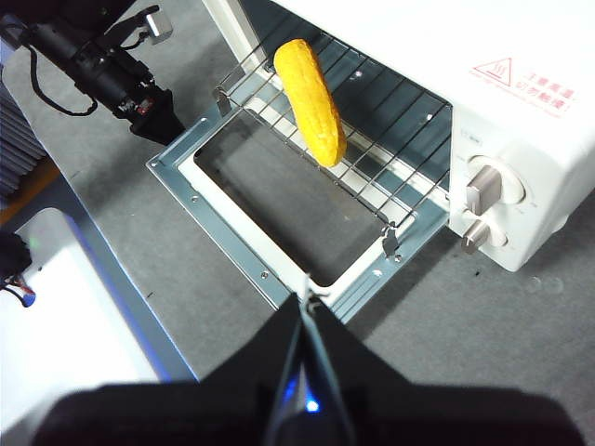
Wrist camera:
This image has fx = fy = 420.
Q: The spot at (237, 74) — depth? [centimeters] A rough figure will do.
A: 56 cm
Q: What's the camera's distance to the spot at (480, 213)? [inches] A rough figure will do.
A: 10 in
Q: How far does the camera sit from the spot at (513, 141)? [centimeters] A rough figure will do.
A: 21 cm
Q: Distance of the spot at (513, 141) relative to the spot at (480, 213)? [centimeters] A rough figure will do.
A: 5 cm
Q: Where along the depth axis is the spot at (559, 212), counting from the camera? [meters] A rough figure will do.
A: 0.27 m
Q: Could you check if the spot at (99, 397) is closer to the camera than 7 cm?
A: Yes
